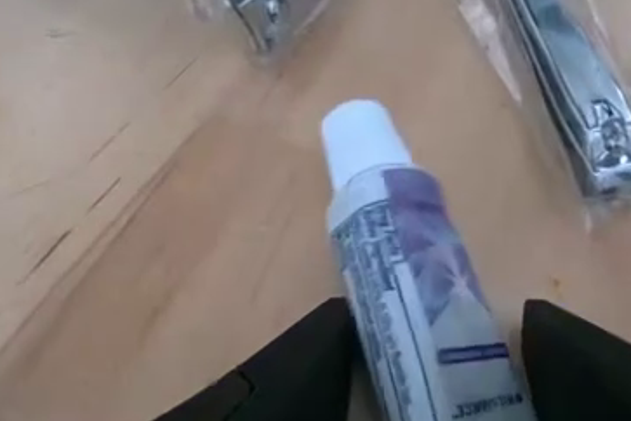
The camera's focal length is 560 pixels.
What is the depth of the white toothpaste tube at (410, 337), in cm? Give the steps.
Physical span ≈ 2.3 cm
Edges: (363, 354), (488, 311)
Span in pixels = √((488 − 363)² + (354 − 311)²) = 132 px
Depth = focal length × physical span / span in pixels = 560 × 2.3 / 132 = 9.8 cm
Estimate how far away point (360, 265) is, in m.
0.099
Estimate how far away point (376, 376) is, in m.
0.095
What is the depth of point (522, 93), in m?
0.138
